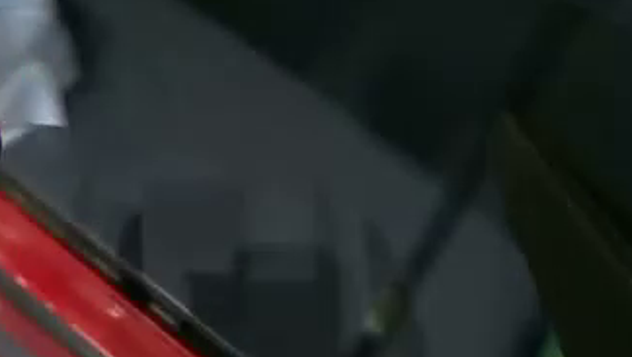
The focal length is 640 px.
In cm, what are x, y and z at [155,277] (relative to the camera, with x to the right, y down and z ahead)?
(-6.9, 4.3, 27.1)

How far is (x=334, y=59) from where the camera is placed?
13.58 inches

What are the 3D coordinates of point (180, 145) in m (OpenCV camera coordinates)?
(-0.064, -0.015, 0.300)

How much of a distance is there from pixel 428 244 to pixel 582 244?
21.4 cm

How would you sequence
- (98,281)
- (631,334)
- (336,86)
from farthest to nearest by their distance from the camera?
(336,86) → (98,281) → (631,334)

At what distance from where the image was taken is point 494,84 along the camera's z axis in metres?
0.365

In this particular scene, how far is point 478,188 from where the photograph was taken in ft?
1.101

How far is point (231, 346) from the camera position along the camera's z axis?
0.269 meters

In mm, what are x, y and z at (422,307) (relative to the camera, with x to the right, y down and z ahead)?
(45, 57, 302)

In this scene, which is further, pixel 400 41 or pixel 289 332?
pixel 400 41

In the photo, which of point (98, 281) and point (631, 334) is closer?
point (631, 334)

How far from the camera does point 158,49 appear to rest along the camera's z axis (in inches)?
12.55

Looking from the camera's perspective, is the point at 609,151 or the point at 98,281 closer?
the point at 98,281

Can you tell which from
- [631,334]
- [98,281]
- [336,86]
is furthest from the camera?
[336,86]

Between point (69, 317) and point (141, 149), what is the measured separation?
0.269 feet

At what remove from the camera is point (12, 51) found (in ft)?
0.754

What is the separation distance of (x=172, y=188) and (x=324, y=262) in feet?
0.248

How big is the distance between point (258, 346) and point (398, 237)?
85mm

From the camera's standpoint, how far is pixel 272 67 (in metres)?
0.332

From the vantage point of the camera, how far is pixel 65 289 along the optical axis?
10.65 inches

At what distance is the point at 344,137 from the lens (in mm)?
326

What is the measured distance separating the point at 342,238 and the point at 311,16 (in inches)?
4.96

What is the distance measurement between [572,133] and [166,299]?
0.744 feet
